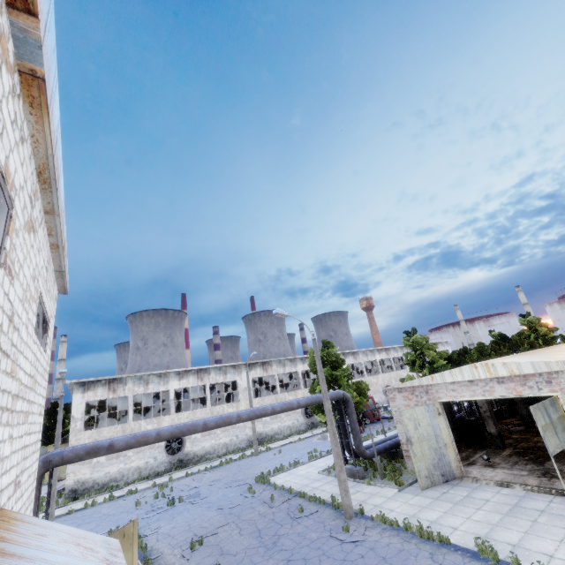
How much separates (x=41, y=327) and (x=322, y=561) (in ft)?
42.6

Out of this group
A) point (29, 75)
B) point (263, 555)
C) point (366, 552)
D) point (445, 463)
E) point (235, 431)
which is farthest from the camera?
point (235, 431)

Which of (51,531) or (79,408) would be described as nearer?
(51,531)

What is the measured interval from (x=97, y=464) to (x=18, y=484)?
26.3m

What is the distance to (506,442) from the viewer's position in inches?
781

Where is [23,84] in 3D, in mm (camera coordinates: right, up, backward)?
(-3769, 2883, -4109)

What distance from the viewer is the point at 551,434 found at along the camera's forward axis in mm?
11234

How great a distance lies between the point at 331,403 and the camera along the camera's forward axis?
20609 mm

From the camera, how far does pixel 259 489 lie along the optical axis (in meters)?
19.4

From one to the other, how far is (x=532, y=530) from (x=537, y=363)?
6.53m

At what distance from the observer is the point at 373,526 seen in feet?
40.5

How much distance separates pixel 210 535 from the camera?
14.1 metres

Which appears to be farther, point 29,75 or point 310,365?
point 310,365

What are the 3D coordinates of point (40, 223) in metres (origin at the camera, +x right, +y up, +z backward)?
(-5.42, 1.31, -6.32)

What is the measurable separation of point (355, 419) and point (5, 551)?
767 inches

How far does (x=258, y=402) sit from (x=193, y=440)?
8.83 metres

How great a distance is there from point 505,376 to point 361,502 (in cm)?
984

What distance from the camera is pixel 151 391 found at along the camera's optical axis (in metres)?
30.5

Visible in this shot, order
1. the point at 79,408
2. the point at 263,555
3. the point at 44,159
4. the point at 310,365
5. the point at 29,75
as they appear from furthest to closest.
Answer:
the point at 79,408 > the point at 310,365 > the point at 263,555 > the point at 44,159 > the point at 29,75

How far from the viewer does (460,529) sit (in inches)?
436

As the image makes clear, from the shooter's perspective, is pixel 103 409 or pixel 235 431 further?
pixel 103 409

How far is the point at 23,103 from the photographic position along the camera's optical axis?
14.2ft

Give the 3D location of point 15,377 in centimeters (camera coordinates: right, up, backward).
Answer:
(-479, -170, -507)
